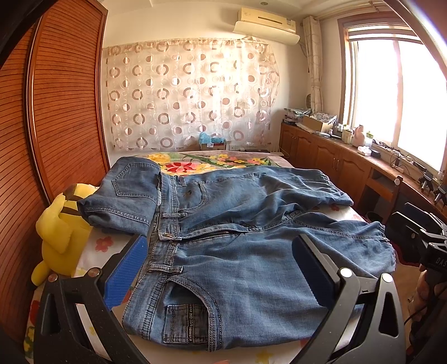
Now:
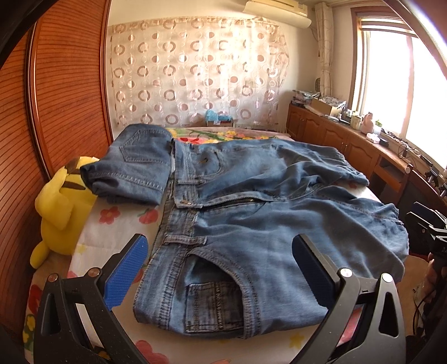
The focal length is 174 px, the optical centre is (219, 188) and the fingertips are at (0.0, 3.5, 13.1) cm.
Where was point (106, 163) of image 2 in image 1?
[99, 199]
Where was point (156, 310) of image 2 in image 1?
[139, 324]
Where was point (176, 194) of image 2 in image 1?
[161, 227]
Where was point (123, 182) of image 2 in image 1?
[114, 217]
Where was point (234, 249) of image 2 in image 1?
[205, 277]
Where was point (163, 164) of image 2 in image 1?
[149, 199]
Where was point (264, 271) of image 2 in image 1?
[230, 297]
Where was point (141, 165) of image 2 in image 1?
[130, 200]
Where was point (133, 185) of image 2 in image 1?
[123, 219]
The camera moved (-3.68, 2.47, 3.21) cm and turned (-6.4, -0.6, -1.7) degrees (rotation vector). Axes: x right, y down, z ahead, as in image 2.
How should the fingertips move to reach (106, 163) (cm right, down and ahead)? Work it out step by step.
Same point in image 1: (99, 199)
Lens distortion: too large to triangulate
Depth ≈ 24.6 cm
Right of the camera ≈ -19.0 cm
Down from the camera ≈ -4.2 cm
From the fingertips = (right, down, depth) - fingertips = (-19.0, -4.2, 24.6) - (0.0, 3.5, 13.1) = (-19.0, -7.7, 11.5) cm
Would closing now pinch that exact spot? no
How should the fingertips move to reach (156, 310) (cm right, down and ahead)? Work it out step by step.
Same point in image 1: (139, 324)
Lens distortion: too large to triangulate
Depth ≈ 13.1 cm
Right of the camera ≈ -6.2 cm
Down from the camera ≈ 12.0 cm
From the fingertips = (right, down, depth) - fingertips = (-6.2, 12.0, 13.1) - (0.0, 3.5, 13.1) = (-6.2, 8.5, 0.0) cm
Would closing now pinch that exact spot? no
